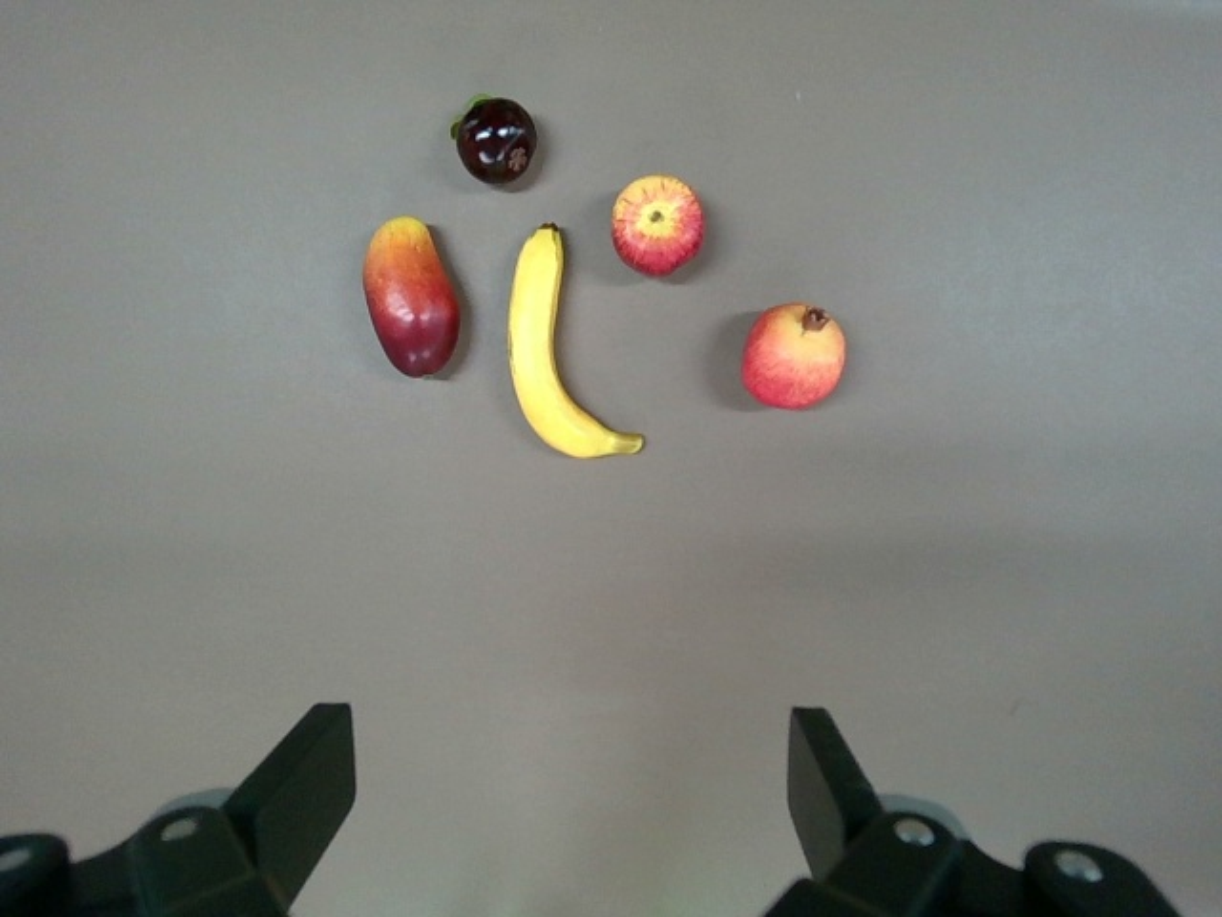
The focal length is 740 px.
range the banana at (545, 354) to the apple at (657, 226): 0.128 m
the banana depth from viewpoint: 0.573 m
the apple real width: 0.066 m
